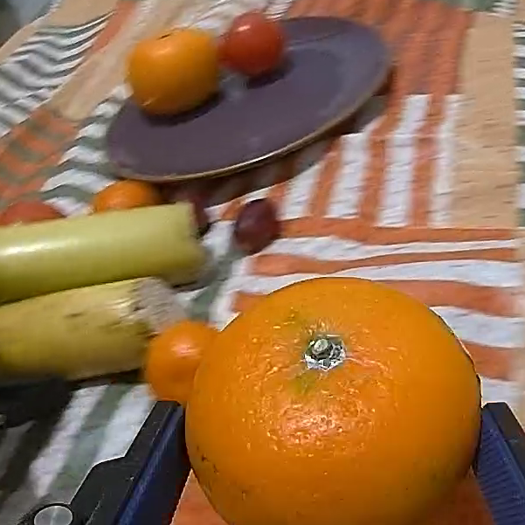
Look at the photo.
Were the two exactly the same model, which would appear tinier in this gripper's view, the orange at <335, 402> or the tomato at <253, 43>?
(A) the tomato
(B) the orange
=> A
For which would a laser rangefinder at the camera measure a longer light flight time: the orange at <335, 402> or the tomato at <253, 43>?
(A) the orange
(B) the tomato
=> B
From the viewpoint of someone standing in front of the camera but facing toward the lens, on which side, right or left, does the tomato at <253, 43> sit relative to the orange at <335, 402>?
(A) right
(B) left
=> A
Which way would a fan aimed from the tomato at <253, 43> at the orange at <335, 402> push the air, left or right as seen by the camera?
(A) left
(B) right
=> B
